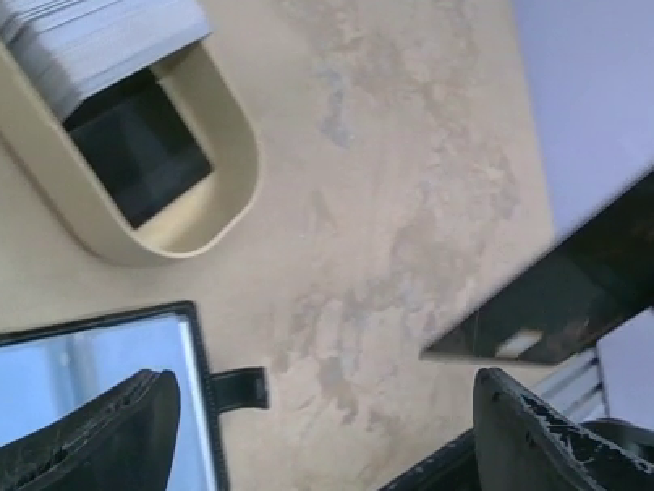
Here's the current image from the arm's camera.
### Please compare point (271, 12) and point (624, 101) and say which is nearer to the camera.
Point (271, 12)

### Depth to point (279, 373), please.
41 centimeters

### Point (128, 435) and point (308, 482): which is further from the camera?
Point (308, 482)

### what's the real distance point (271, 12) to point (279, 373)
23 centimeters

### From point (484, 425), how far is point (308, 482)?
30 centimeters

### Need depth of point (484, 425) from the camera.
13 centimeters

